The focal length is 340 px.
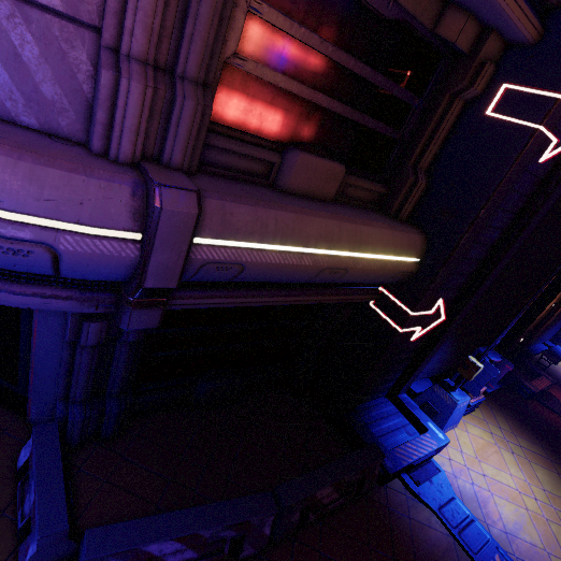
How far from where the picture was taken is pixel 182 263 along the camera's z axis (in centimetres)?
348

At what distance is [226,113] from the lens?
4206 millimetres

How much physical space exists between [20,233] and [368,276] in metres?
4.76

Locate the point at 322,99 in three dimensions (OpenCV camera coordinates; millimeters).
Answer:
(569, -2495, 4734)

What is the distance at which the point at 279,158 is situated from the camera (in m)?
4.70

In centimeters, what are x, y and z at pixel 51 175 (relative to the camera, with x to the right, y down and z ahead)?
(-189, -86, 273)

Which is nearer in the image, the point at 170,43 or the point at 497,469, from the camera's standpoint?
the point at 170,43

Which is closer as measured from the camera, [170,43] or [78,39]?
[78,39]

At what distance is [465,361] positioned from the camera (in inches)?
348

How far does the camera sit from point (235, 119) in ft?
14.2

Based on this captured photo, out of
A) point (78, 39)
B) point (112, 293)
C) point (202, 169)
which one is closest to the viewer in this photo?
point (78, 39)

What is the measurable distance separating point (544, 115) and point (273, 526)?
7.24 m

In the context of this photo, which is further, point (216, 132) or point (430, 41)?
point (430, 41)

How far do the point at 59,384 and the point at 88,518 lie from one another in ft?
6.24

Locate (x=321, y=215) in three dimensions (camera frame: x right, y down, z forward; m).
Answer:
(0.55, -0.89, 4.69)

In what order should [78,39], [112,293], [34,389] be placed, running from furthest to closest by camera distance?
[34,389] → [112,293] → [78,39]

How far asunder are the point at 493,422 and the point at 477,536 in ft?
15.0

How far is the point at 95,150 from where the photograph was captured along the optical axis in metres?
3.24

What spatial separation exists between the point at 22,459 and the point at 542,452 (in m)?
12.7

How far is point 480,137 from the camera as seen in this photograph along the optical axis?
224 inches

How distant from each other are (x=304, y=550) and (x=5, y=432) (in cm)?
504

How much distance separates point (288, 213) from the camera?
4283mm

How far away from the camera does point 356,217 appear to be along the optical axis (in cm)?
523
